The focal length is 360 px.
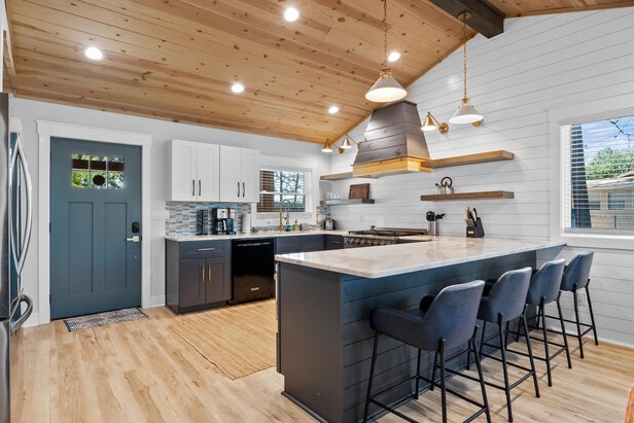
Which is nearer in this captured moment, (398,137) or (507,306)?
(507,306)

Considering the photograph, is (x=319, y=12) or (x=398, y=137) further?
(x=398, y=137)

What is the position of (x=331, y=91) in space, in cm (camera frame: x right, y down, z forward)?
(21, -168, 506)

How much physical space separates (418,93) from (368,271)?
4.01m

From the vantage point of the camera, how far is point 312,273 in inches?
88.7

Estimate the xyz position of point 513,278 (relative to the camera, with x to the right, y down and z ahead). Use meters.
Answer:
(1.20, 0.41, 2.20)

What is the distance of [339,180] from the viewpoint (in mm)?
6543

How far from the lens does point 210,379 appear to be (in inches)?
108

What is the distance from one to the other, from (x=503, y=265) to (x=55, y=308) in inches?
191

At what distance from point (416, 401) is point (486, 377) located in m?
0.70

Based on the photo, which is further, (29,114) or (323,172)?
(323,172)

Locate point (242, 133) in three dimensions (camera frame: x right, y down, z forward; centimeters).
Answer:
(-116, -121, 563)

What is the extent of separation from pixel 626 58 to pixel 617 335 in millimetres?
2577

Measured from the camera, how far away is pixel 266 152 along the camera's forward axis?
5931 millimetres

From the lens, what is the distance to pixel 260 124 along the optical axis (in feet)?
18.2

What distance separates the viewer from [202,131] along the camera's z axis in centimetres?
523

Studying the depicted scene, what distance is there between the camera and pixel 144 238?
15.3 ft

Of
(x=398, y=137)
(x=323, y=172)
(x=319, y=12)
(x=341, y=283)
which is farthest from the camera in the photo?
(x=323, y=172)

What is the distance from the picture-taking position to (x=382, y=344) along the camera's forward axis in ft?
7.46

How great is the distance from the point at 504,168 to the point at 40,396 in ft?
15.5

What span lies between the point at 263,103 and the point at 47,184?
108 inches

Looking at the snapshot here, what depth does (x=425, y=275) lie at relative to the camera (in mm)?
2594

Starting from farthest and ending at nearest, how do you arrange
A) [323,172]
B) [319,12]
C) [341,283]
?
[323,172] > [319,12] > [341,283]
